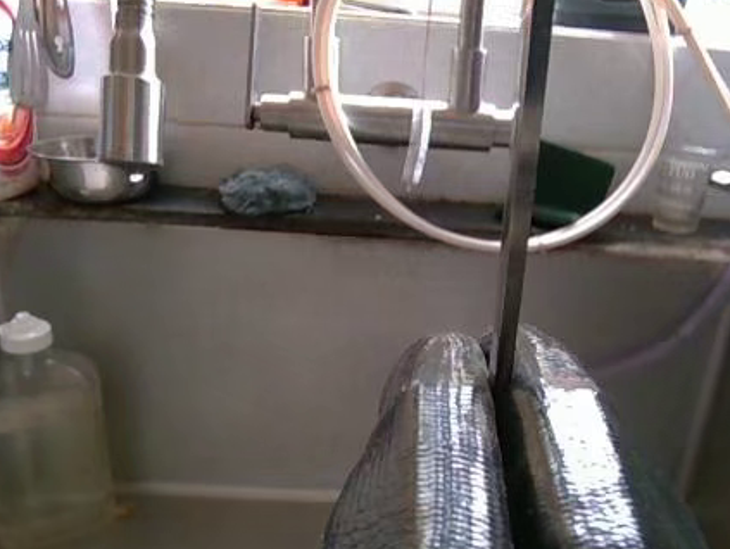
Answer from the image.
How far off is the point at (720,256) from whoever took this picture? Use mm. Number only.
449
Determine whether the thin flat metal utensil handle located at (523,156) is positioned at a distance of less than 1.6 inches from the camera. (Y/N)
N
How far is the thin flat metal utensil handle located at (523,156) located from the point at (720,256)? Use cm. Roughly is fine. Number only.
44
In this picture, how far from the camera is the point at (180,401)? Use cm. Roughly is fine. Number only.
52
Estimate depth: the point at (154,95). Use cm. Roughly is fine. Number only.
29
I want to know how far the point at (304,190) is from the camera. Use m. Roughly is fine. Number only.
0.48
